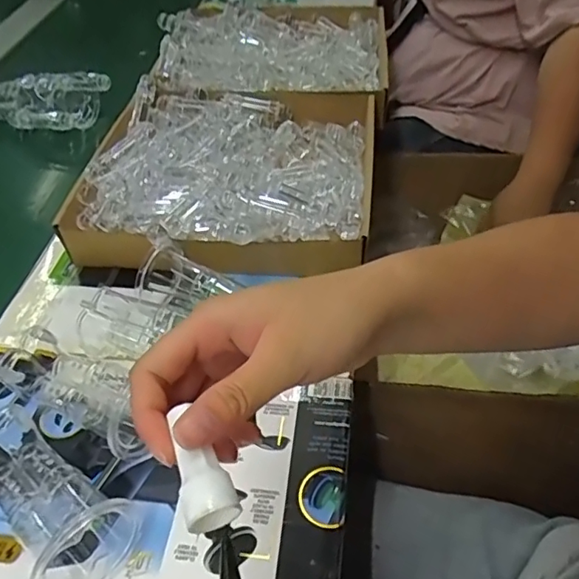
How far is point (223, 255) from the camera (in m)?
0.569
